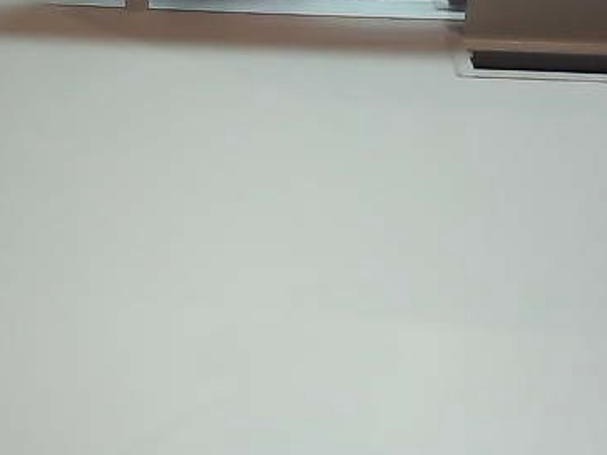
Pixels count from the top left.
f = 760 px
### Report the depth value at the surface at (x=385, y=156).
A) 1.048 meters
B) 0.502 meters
B

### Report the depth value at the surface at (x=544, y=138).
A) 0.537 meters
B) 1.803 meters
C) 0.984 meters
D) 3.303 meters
A

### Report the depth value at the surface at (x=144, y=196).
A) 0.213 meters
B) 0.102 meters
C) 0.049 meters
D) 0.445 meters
D

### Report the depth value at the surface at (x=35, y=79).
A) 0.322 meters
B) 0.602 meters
B

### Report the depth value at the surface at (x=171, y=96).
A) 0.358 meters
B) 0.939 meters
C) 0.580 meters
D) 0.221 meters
C

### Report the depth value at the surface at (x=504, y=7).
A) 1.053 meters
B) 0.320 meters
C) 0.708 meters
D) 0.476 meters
C

